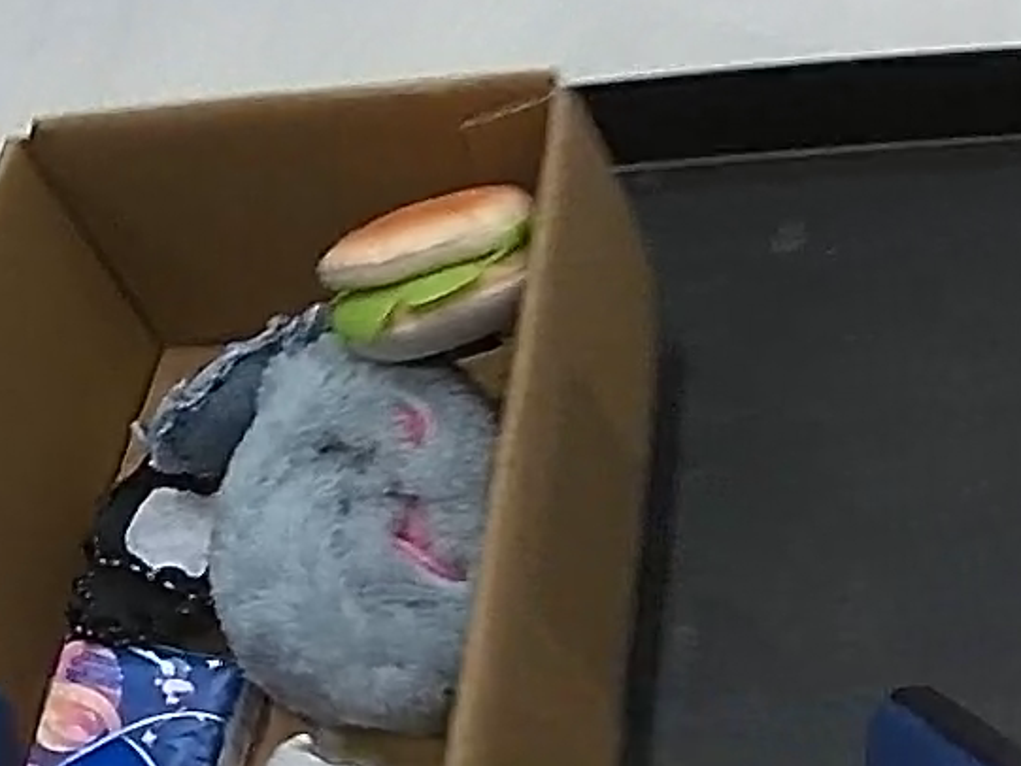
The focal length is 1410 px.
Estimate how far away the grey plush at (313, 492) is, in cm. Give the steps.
Actual span ≈ 8.4 cm
Opposite edges: (279, 701), (339, 342)
Apparent span = √((339 - 279)² + (701 - 342)²) = 364 px
Distance from the camera = focal length × actual span / apparent span = 1410 × 8.4 / 364 = 32.5 cm
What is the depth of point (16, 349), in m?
0.36
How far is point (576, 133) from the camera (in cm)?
31.8
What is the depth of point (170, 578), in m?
0.35
